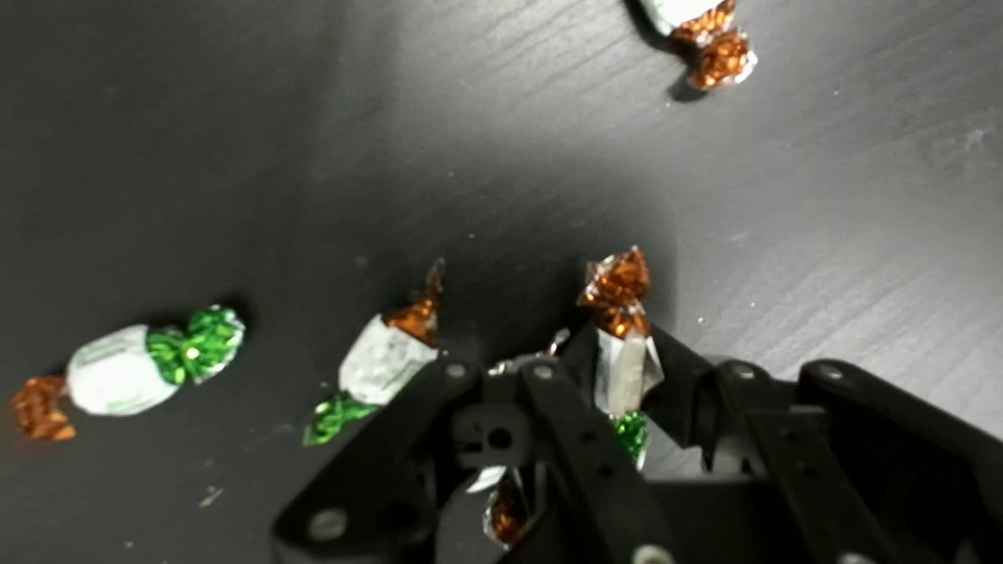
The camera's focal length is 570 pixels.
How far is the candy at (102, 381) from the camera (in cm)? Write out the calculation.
True span ≈ 6.2 cm
Edge pixels: (18, 414), (244, 326)
Span in the image = sqrt((244 - 18)^2 + (414 - 326)^2) = 243 px
Depth = focal length * true span / span in the image = 570 * 6.2 / 243 = 14.5 cm
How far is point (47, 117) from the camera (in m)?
0.14
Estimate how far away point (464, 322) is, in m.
0.17
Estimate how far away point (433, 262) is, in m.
0.16
